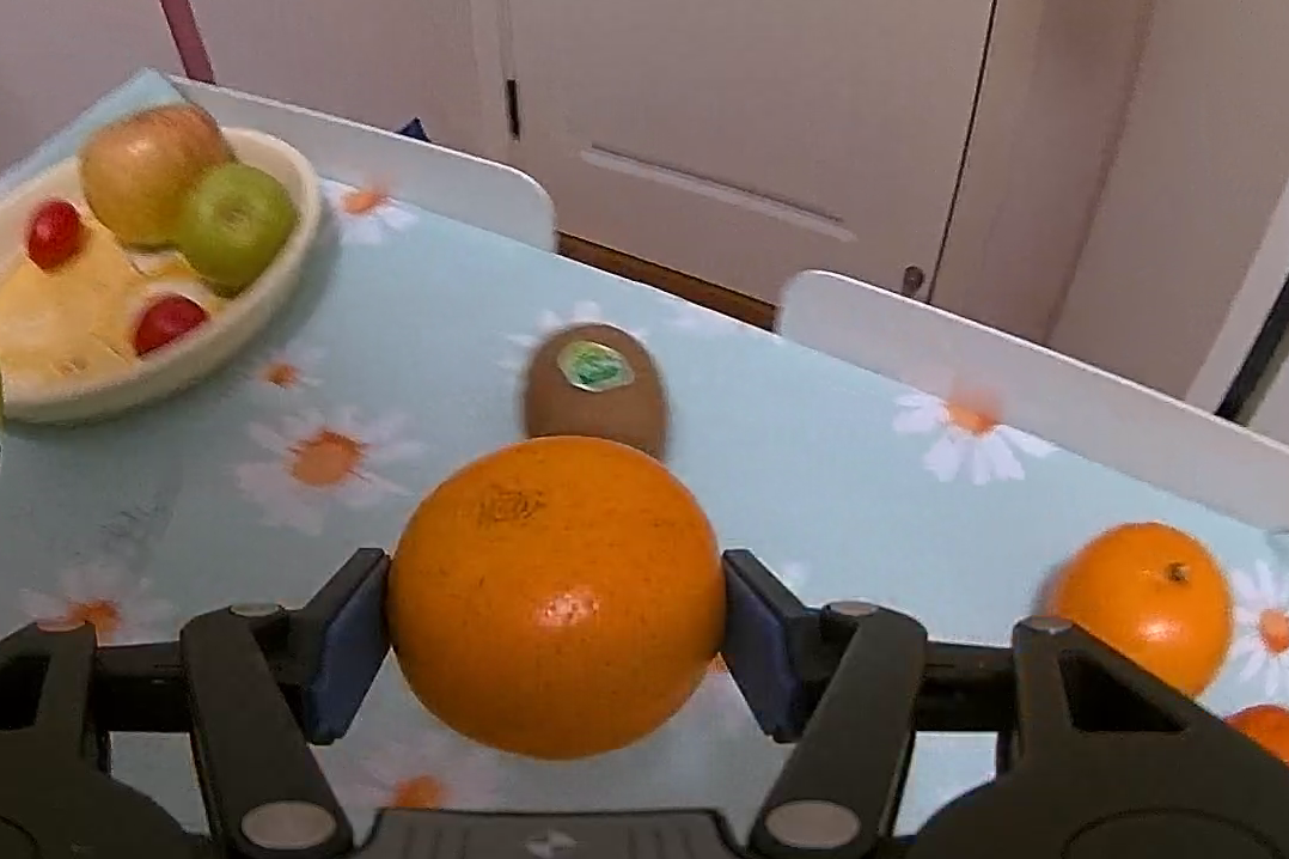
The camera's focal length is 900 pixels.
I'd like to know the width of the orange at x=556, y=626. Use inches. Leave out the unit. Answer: 1.9
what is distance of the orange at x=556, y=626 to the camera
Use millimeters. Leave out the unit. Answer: 114
